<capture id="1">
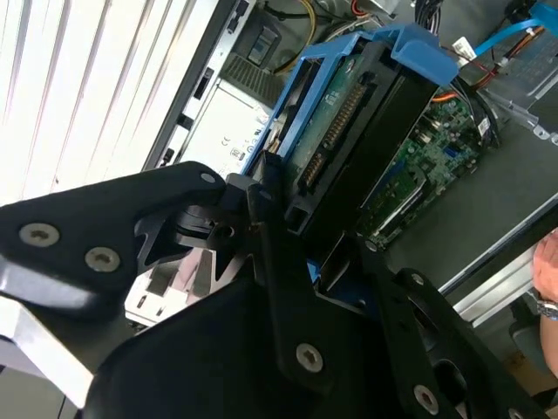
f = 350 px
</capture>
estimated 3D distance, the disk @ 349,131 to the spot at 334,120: 0.7 centimetres.
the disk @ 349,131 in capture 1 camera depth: 11.4 centimetres.
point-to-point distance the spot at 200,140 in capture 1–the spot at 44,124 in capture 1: 30.4 centimetres.
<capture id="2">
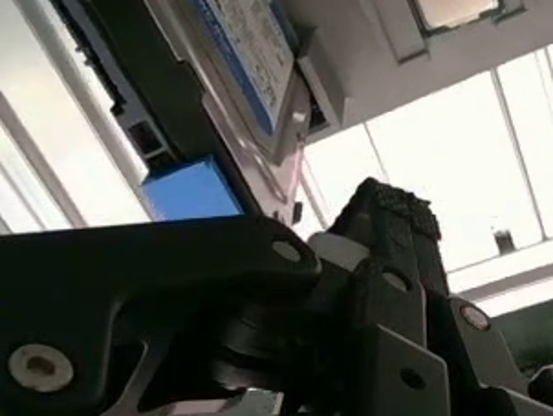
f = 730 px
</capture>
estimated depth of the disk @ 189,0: 19.6 centimetres.
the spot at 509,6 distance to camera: 29.5 centimetres.
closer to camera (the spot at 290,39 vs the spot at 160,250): The spot at 160,250.
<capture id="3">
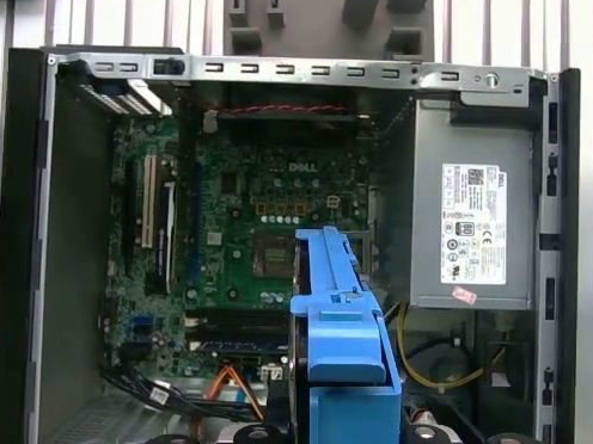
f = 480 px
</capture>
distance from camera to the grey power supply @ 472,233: 30.5 centimetres.
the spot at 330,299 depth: 13.1 centimetres.
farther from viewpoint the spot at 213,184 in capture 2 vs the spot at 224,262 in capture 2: The spot at 213,184 in capture 2.
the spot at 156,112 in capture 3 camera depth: 43.6 centimetres.
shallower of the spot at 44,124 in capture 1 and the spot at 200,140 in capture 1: The spot at 200,140 in capture 1.
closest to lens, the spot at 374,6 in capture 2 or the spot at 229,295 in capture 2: The spot at 229,295 in capture 2.
